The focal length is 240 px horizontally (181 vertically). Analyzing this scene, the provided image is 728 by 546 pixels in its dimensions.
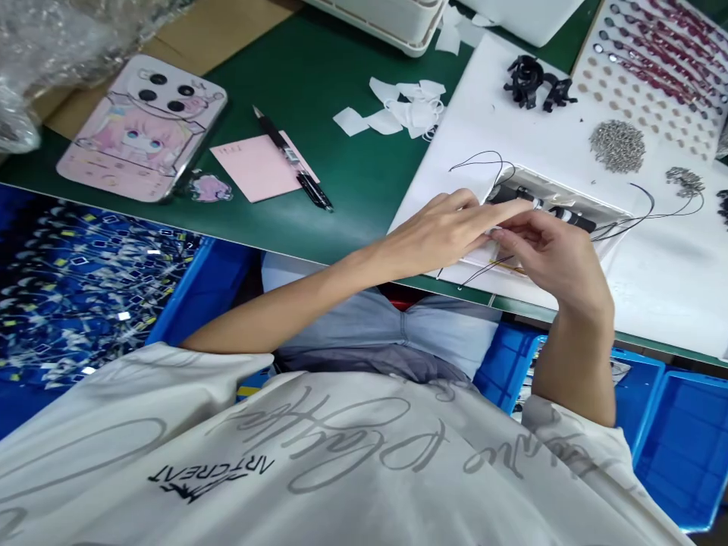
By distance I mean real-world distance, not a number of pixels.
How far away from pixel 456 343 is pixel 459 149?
0.445m

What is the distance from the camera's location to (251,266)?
23.69 inches

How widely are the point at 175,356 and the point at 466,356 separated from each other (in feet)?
1.441

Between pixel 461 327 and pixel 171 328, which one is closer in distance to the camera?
pixel 171 328

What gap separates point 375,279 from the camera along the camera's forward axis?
230 mm

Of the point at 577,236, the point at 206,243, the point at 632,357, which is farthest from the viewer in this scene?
the point at 632,357

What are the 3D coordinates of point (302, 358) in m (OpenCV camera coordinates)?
(-0.092, 0.179, 0.405)

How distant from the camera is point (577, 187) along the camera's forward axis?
263 millimetres

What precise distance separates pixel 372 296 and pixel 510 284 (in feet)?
0.902

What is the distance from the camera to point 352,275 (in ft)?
0.763

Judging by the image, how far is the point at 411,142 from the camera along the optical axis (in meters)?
0.269

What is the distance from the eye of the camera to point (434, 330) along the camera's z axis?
1.560 ft

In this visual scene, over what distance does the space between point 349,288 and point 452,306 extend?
0.381m

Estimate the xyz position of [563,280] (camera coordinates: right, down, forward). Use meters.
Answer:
(0.173, 0.009, 0.177)

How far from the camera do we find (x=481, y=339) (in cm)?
49.3

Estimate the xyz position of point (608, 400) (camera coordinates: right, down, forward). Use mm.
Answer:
(263, 185, 212)

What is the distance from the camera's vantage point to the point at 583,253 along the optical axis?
168mm

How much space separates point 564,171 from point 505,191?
0.120 metres

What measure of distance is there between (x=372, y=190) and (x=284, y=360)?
37.1cm

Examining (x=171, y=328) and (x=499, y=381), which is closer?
(x=171, y=328)

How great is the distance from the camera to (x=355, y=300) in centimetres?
47.2

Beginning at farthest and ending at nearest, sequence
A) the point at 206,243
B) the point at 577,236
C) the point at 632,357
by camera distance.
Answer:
the point at 632,357 → the point at 206,243 → the point at 577,236
